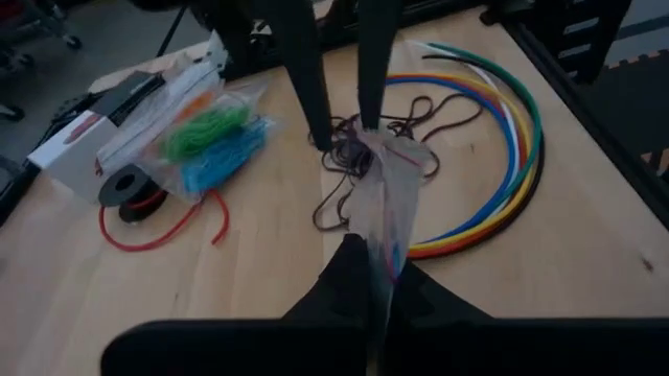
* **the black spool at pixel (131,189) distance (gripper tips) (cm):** 36.4
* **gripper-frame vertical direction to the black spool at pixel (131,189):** down
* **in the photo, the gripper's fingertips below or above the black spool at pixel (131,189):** below
